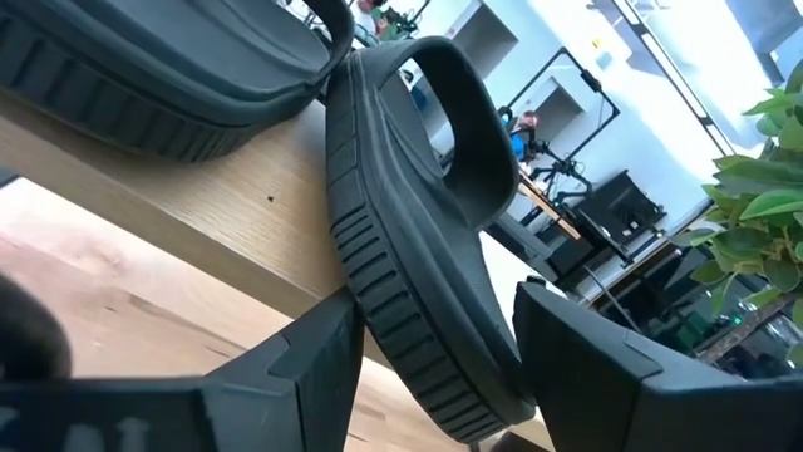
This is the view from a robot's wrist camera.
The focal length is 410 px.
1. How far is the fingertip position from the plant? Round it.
29 centimeters
